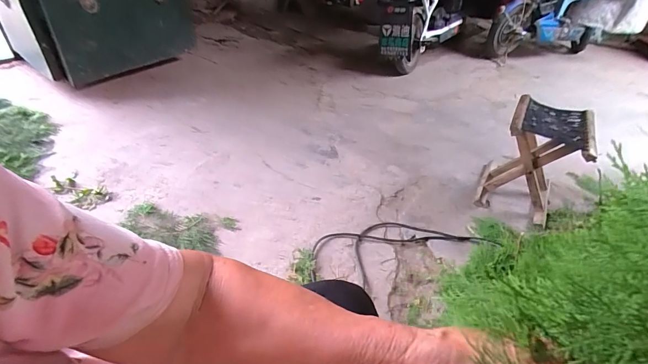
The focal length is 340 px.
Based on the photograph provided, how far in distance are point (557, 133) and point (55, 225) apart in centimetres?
133.4

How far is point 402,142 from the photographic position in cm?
149.2

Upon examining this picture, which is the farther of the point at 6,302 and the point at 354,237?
the point at 354,237

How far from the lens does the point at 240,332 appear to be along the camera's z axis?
25.4cm

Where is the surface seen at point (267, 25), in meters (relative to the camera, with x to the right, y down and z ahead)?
(-0.413, -1.142, 2.466)

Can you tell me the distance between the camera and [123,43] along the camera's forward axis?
157.2 cm

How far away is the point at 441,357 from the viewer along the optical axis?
0.758 feet

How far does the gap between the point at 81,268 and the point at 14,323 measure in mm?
39

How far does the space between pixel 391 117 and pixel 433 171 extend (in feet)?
1.388

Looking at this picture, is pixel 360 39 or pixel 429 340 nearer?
pixel 429 340

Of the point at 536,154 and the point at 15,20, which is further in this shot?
the point at 15,20

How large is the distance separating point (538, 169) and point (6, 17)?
7.042ft

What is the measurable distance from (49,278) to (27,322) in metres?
0.025

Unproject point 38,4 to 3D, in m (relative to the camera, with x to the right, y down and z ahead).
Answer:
(-1.084, -0.675, 1.284)

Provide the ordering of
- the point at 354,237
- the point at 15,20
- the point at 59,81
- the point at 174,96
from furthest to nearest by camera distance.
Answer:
the point at 174,96 > the point at 59,81 > the point at 15,20 > the point at 354,237

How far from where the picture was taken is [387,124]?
160.0 cm

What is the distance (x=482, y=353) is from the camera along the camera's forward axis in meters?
0.197

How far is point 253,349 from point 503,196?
124.1 cm

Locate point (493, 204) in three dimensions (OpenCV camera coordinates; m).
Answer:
(0.646, 0.087, 1.285)

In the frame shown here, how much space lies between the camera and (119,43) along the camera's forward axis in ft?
5.129

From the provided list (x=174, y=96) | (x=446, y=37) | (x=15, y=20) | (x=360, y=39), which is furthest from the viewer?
(x=360, y=39)

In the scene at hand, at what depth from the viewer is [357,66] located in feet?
7.046

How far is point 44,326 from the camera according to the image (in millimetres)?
189
